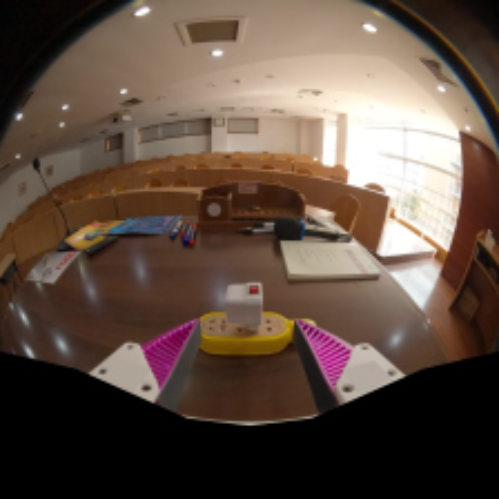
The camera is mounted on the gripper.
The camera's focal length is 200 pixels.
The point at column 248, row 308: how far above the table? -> Approx. 8.5 centimeters.
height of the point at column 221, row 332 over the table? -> Approx. 3.5 centimeters.
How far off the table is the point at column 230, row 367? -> Approx. 0.0 centimeters.
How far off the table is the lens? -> Approx. 26.0 centimeters.
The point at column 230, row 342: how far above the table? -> Approx. 3.2 centimeters.
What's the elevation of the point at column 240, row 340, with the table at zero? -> Approx. 3.5 centimeters.
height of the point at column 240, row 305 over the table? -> Approx. 9.1 centimeters.
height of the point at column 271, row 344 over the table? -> Approx. 2.6 centimeters.
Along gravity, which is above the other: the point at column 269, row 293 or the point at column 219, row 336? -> The point at column 219, row 336.
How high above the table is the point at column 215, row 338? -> Approx. 3.5 centimeters.
